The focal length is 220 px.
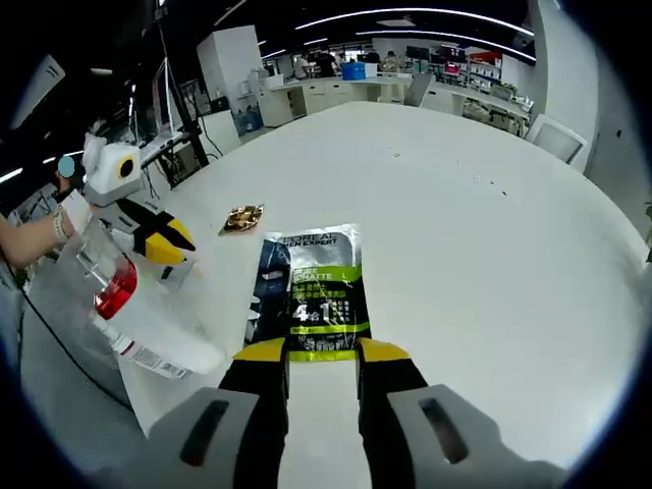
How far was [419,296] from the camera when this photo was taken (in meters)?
0.182

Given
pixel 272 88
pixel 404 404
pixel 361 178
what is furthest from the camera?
pixel 272 88

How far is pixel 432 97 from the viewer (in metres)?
1.448

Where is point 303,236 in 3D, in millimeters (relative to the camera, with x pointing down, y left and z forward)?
(-9, 25, 260)

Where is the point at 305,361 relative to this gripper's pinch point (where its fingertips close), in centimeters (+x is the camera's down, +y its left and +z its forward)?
(4.1, 2.7, 3.1)

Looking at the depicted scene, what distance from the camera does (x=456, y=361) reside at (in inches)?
5.24

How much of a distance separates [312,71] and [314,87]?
179.5 cm

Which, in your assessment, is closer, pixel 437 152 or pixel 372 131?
pixel 437 152

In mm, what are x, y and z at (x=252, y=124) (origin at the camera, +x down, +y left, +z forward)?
(-2057, 1235, 3137)

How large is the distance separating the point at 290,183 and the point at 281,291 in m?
0.214

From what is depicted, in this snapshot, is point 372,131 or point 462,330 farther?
point 372,131

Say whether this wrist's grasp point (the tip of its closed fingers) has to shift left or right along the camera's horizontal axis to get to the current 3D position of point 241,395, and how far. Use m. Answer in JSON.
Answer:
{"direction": "left", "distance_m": 0.039}

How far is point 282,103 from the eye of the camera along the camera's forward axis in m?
2.922

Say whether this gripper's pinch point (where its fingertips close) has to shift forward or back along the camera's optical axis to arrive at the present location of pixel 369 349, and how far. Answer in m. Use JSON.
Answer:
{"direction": "back", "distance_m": 0.035}

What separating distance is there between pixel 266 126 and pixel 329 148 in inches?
136.63

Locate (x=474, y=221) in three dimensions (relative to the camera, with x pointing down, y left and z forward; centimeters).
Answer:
(-3.0, -20.0, 23.5)

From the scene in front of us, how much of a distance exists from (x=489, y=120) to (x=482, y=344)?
13.222 ft

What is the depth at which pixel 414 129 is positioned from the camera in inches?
19.47

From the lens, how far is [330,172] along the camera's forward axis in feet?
1.194

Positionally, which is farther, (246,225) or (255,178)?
(255,178)

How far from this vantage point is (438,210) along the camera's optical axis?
0.258 metres

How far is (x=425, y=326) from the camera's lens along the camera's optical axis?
16.2cm

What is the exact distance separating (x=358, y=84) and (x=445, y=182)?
8.036 feet

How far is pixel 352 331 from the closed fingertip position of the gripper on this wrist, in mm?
48

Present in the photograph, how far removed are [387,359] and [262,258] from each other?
19.4 cm

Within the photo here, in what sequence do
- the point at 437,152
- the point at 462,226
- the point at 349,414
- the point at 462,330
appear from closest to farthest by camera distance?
the point at 349,414, the point at 462,330, the point at 462,226, the point at 437,152

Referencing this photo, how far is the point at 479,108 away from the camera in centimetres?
241.2
